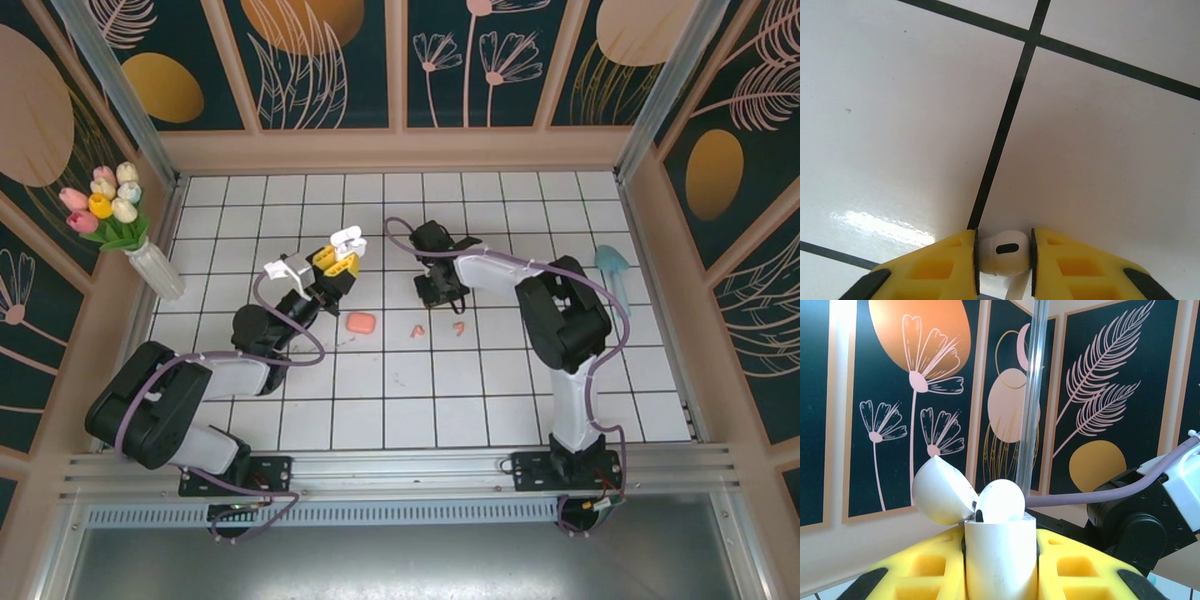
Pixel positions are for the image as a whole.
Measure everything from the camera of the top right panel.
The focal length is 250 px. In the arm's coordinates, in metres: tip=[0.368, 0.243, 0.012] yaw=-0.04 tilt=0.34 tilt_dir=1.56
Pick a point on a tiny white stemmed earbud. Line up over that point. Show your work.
Tiny white stemmed earbud: at (1001, 250)
Going straight down, the gripper lands at: (1005, 243)
Error right in the image: about -0.001 m
Error up in the image: about 0.001 m
Image right, in the arm's axes = (cos(yaw), sin(yaw)) = (cos(-0.04), sin(-0.04)) = (0.999, -0.040)
Image up, in the arm's axes = (-sin(yaw), cos(yaw)) = (0.040, 0.999)
Move = error right * image right + error up * image up = -0.001 * (0.999, -0.040) + 0.001 * (0.040, 0.999) = (-0.001, 0.001) m
Goal = tip + move = (0.368, 0.243) + (-0.001, 0.001) = (0.367, 0.244) m
Distance to move = sqrt((-0.001)^2 + 0.001^2) = 0.001 m
Lined up already (within 0.02 m)? 0.001 < 0.02, so yes
